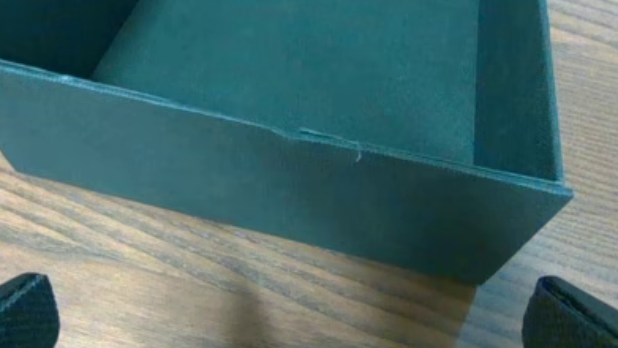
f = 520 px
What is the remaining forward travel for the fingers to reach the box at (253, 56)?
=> 18.9 cm
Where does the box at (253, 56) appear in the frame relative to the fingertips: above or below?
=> above
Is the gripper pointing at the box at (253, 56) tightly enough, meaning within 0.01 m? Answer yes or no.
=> no
